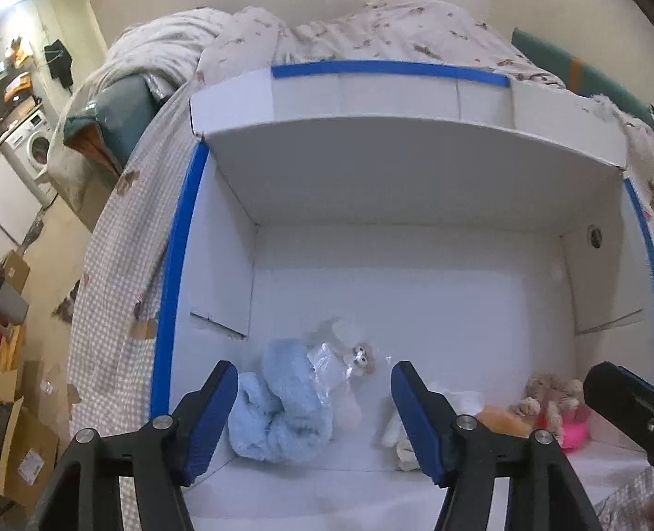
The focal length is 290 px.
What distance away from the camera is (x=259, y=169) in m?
0.19

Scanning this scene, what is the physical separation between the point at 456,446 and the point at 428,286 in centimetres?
18.1

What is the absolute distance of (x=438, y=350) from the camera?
21.3 centimetres

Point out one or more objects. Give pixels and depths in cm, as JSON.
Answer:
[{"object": "white box", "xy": [411, 275], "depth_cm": 23.9}]

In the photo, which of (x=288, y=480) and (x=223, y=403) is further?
(x=288, y=480)

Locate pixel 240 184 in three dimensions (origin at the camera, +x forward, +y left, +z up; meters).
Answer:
(0.206, 0.065, 0.063)

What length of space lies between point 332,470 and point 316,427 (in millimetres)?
63

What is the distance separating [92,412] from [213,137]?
31.4 centimetres

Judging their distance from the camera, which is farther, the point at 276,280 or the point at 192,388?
the point at 276,280

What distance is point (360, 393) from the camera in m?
0.21

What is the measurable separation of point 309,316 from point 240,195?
11.5 centimetres

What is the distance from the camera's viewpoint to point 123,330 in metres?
0.25

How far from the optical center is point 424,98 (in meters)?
0.32

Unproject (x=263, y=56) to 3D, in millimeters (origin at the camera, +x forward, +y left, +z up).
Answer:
(626, 165, 584)

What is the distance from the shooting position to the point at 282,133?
162 mm

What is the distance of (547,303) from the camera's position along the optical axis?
0.21 meters

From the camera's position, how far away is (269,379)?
0.569 ft

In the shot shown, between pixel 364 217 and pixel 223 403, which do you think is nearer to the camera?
pixel 223 403
